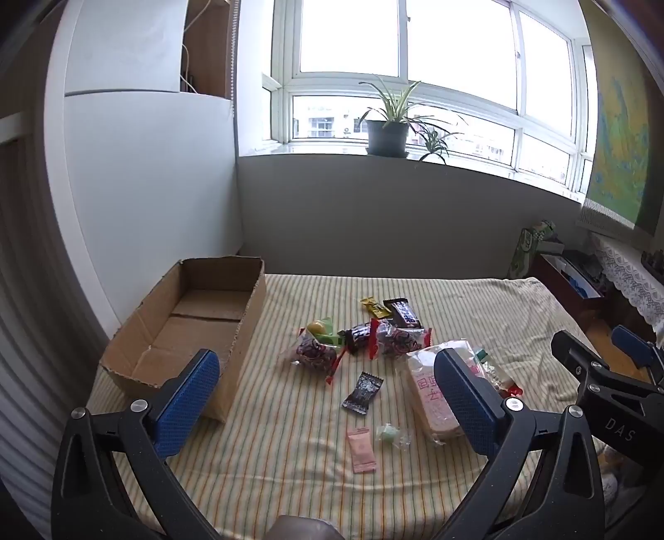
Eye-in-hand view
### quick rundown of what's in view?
An open cardboard box and assorted wrapped snacks on a striped cloth, a potted plant by the windows, and black robot grippers with blue pads.

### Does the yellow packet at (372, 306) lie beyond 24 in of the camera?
no

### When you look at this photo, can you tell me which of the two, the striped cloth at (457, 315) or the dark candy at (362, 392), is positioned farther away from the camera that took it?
striped cloth

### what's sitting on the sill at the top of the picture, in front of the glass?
a potted plant

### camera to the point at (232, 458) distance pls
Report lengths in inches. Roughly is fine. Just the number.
7

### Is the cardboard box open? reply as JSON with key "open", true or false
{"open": true}

